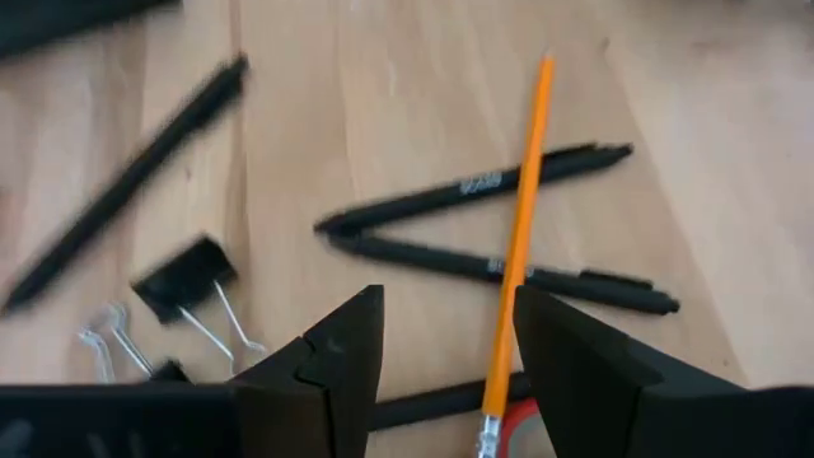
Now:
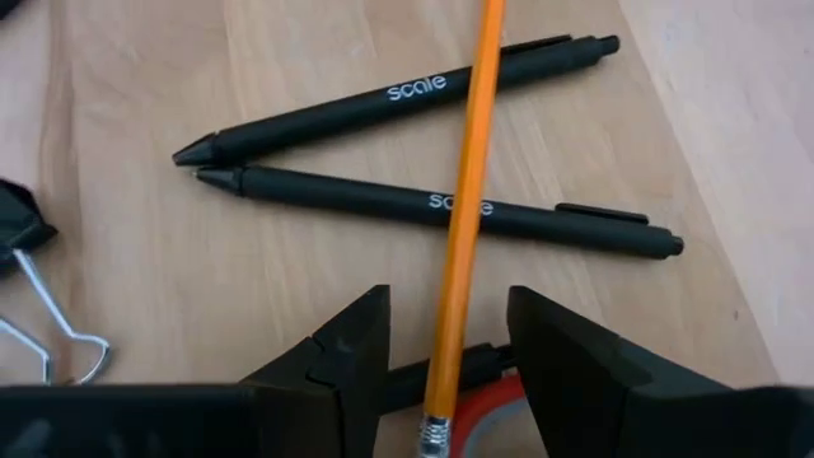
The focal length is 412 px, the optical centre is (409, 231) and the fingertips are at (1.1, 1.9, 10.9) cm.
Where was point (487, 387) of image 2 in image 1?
[520, 403]
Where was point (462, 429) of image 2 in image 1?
[507, 432]
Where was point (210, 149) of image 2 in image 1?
[339, 222]
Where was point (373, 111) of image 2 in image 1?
[450, 197]
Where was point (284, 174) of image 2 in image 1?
[386, 241]
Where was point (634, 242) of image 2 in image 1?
[641, 302]
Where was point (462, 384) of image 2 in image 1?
[509, 397]
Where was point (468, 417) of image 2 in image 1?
[510, 424]
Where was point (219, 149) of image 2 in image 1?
[344, 223]
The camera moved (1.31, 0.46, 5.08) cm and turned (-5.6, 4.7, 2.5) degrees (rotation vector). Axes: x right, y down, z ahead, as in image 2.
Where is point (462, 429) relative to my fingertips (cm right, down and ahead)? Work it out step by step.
In image 1: (507, 432)
Lens distortion: small
Corrected for the turn = (507, 432) rotated by (5.6, -4.7, -2.5) degrees = (476, 378)
Disparity in y = 378 - 429 = -51 px
Pixels from centre = 378 - 231 = 147 px
Depth = (focal length * move down - pixels from centre * move ahead) / disparity = (412 * 0.46 - 147 * 5.08) / (-51) = (189.52 - 746.76) / (-51) = -557.24 / (-51) = 10.9 cm
Right of the camera = (x - centre x) * depth / focal length = (462 - 409) * 10.9 / 412 = 1.4 cm
Down from the camera = (y - centre y) * depth / focal length = (429 - 231) * 10.9 / 412 = 5.2 cm
Offset = (right, down, depth) - fingertips = (1.4, 5.2, 10.9) - (1.1, 1.9, 10.9) = (0.3, 3.3, 0.0) cm
Between the fingers? no
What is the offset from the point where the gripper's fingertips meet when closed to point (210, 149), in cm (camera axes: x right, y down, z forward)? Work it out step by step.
In image 1: (339, 222)
Lens distortion: small
Corrected for the turn = (339, 222) rotated by (5.6, -4.7, -2.5) degrees = (302, 185)
Disparity in x = 302 - 210 = 92 px
Pixels from centre = 302 - 409 = -107 px
Depth = (focal length * move right - pixels from centre * move ahead) / disparity = (412 * 1.31 - (-107) * 5.08) / 92 = (539.72 - (-543.56)) / 92 = 1083.28 / 92 = 11.8 cm
Right of the camera = (x - centre x) * depth / focal length = (210 - 409) * 11.8 / 412 = -5.7 cm
Down from the camera = (y - centre y) * depth / focal length = (149 - 231) * 11.8 / 412 = -2.3 cm
Offset = (right, down, depth) - fingertips = (-5.7, -2.3, 11.8) - (1.1, 1.9, 10.9) = (-6.8, -4.2, 0.9) cm
Between the fingers? no
